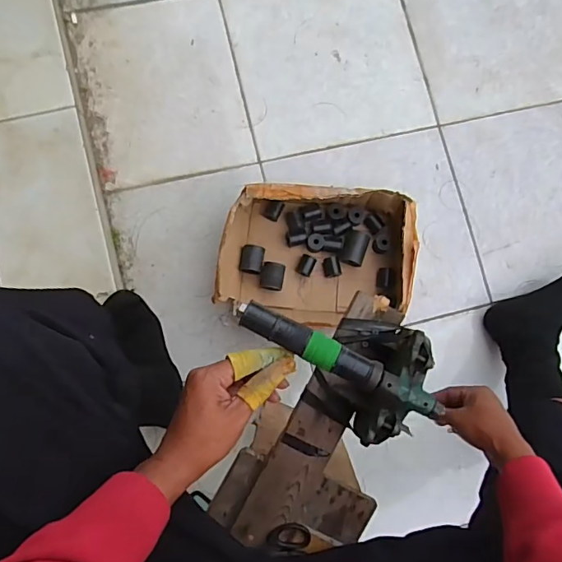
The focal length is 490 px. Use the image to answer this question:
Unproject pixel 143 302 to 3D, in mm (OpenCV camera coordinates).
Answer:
(-256, 40, 926)

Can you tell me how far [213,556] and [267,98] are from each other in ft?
2.855

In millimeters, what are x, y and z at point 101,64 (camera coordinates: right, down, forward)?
(-376, -455, 1048)

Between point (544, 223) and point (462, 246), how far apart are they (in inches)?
7.95

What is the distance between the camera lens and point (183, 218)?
3.276 feet

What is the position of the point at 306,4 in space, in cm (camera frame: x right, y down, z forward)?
(5.7, -60.8, 108.2)

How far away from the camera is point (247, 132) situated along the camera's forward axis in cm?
103.8

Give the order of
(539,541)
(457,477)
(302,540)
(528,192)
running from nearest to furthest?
(539,541)
(302,540)
(457,477)
(528,192)

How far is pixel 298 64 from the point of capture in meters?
1.063

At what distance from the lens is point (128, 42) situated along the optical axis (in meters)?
1.062

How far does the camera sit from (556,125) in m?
1.087

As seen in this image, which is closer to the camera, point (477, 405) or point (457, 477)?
point (477, 405)

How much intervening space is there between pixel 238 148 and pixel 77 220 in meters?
0.348

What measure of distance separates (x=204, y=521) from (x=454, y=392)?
0.395 meters

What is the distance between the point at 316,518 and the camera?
24.70 inches

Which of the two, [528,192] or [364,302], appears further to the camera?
[528,192]

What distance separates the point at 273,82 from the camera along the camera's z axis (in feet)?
3.462

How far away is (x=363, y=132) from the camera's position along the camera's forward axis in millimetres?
1047

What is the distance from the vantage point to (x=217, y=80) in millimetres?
1050

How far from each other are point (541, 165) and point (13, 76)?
110.9cm

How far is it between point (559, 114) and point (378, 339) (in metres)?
0.834

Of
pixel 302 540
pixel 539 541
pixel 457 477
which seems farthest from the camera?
pixel 457 477

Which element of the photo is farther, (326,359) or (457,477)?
(457,477)
